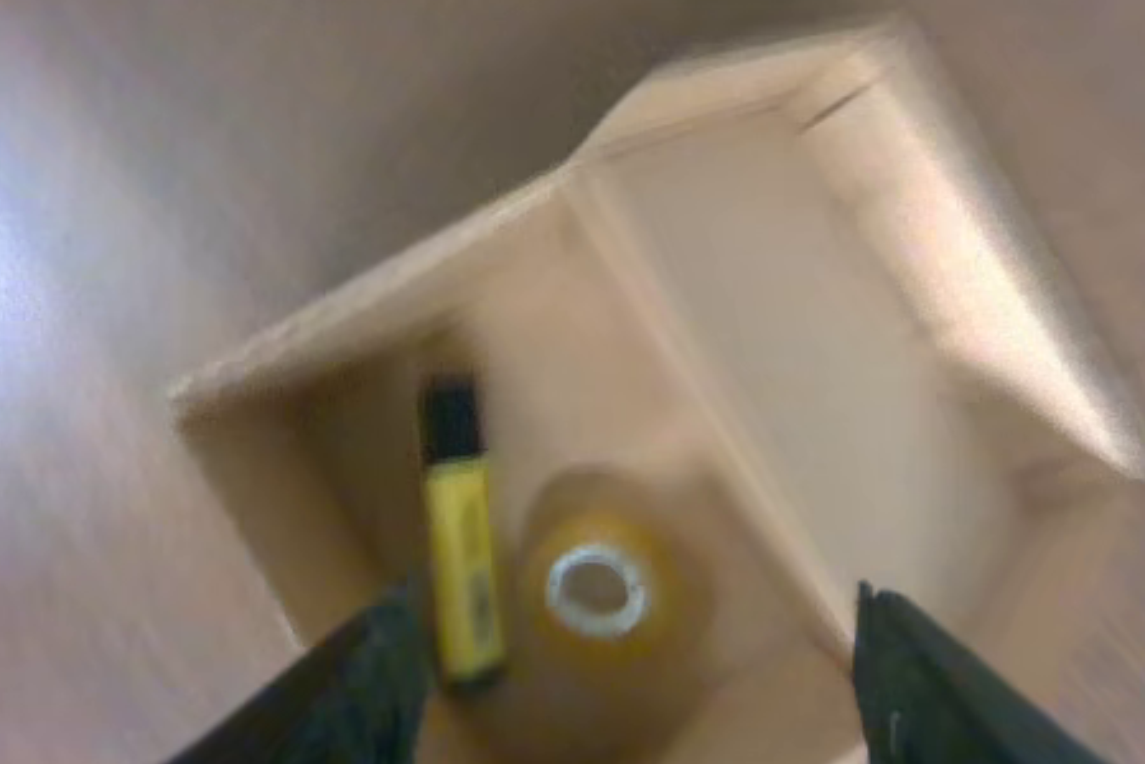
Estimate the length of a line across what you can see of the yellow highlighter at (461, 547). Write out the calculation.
Actual size ~ 11.9 cm
Opposite edges: (444, 372), (475, 689)
Apparent size = sqrt((475 - 444)**2 + (689 - 372)**2) = 319 px
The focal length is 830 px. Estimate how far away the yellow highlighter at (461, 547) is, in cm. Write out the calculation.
Depth = focal length * actual size / apparent size = 830 * 11.9 / 319 = 31.0 cm
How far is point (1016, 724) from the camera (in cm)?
6.3
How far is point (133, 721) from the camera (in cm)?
30.4
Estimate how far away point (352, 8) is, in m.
0.317
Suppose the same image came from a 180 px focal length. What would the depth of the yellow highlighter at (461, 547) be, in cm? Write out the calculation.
Depth = focal length * actual size / apparent size = 180 * 11.9 / 319 = 6.7 cm
